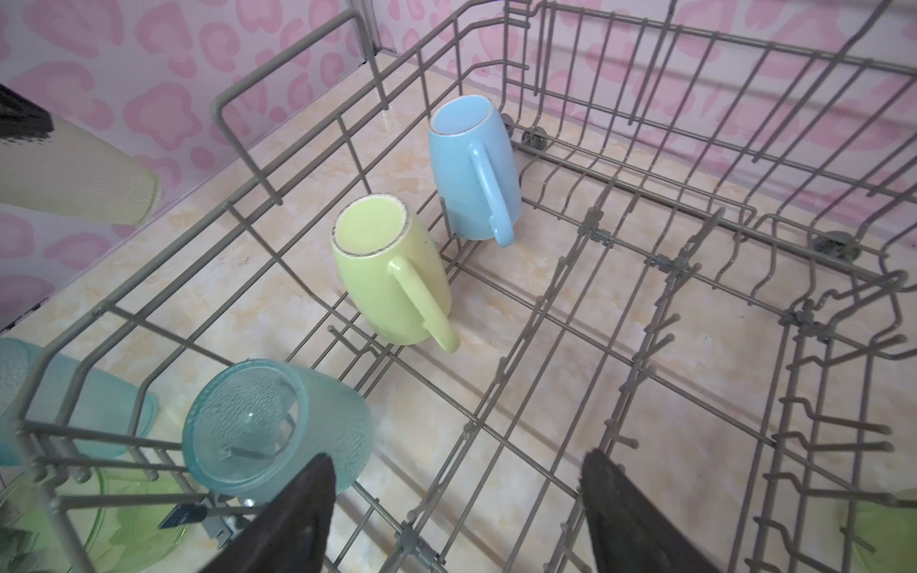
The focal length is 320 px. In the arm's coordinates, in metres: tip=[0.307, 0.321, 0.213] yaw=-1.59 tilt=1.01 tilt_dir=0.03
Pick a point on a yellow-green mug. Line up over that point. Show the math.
Yellow-green mug: at (389, 267)
Where the gripper would land: (475, 487)
Offset right in the picture ≈ -0.047 m
Offset up in the picture ≈ 0.117 m
Picture right, in the arm's axes = (cos(yaw), sin(yaw)) = (cos(-1.59), sin(-1.59)) = (-0.019, -1.000)
Picture up, in the arm's axes = (-sin(yaw), cos(yaw)) = (1.000, -0.019)
Move = offset right × picture right + offset up × picture up = -0.047 × (-0.019, -1.000) + 0.117 × (1.000, -0.019) = (0.118, 0.045) m
Goal = tip + move = (0.307, 0.321) + (0.118, 0.045) = (0.425, 0.366) m
Distance to move = √(0.118² + 0.045²) = 0.126 m
Lined up before moving (within 0.02 m)? 0.126 ≥ 0.02, so no
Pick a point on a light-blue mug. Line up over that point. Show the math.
Light-blue mug: at (475, 175)
Where the gripper would land: (475, 487)
Offset right in the picture ≈ 0.014 m
Offset up in the picture ≈ 0.213 m
Picture right, in the arm's axes = (cos(yaw), sin(yaw)) = (cos(-1.59), sin(-1.59)) = (-0.019, -1.000)
Picture up, in the arm's axes = (-sin(yaw), cos(yaw)) = (1.000, -0.019)
Move = offset right × picture right + offset up × picture up = 0.014 × (-0.019, -1.000) + 0.213 × (1.000, -0.019) = (0.213, -0.018) m
Goal = tip + move = (0.307, 0.321) + (0.213, -0.018) = (0.520, 0.303) m
Distance to move = √(0.213² + (-0.018)²) = 0.214 m
Lined up before moving (within 0.02 m)? 0.214 ≥ 0.02, so no
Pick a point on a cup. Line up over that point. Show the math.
Cup: at (272, 414)
Where the gripper would land: (475, 487)
Offset right in the picture ≈ -0.108 m
Offset up in the picture ≈ 0.032 m
Picture right, in the arm's axes = (cos(yaw), sin(yaw)) = (cos(-1.59), sin(-1.59)) = (-0.019, -1.000)
Picture up, in the arm's axes = (-sin(yaw), cos(yaw)) = (1.000, -0.019)
Move = offset right × picture right + offset up × picture up = -0.108 × (-0.019, -1.000) + 0.032 × (1.000, -0.019) = (0.034, 0.107) m
Goal = tip + move = (0.307, 0.321) + (0.034, 0.107) = (0.341, 0.428) m
Distance to move = √(0.034² + 0.107²) = 0.112 m
Lined up before moving (within 0.02 m)? 0.112 ≥ 0.02, so no
